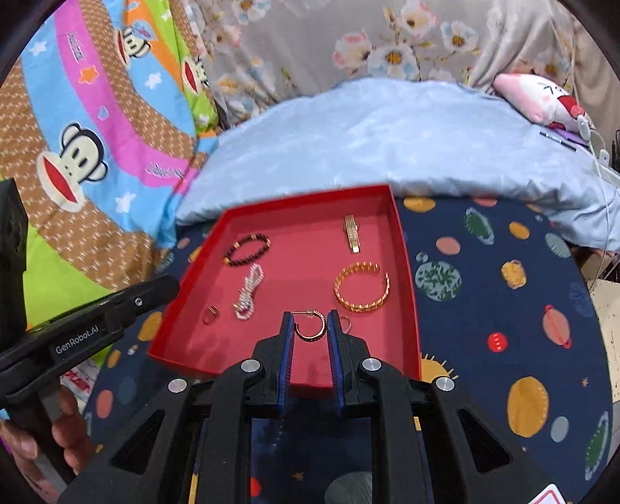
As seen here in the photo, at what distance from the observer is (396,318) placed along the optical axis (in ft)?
0.679

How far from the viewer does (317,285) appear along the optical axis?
0.858ft

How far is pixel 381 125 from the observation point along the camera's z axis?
49.4 cm

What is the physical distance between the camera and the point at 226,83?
847 millimetres

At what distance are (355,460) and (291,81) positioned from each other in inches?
47.01

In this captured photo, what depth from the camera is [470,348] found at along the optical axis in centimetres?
16.5

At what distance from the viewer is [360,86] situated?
79.1cm

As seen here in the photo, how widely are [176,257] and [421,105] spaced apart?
2.669ft

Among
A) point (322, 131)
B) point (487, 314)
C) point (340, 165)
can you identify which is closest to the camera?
point (487, 314)

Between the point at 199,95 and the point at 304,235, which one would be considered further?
the point at 199,95

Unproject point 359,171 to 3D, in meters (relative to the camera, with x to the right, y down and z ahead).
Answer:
(0.073, -0.136, 0.346)

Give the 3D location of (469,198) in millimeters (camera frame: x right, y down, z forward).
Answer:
(238, -94, 297)

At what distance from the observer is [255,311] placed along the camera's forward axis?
0.256 meters

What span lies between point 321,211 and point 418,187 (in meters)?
0.146

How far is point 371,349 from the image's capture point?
194 millimetres

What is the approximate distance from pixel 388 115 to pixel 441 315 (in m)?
0.580

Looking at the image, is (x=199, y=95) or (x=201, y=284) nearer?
(x=201, y=284)

